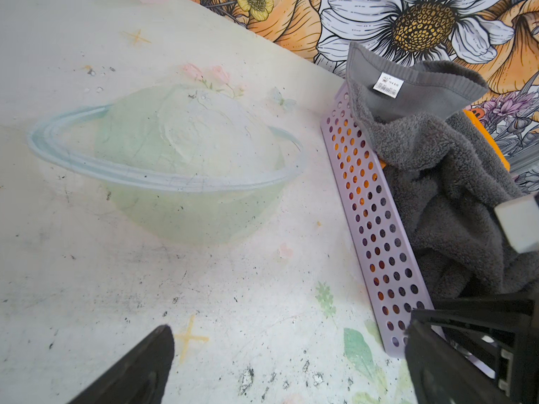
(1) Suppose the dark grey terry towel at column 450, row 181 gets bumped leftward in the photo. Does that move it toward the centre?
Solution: Yes.
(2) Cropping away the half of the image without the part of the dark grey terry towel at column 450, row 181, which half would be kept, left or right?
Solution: Right.
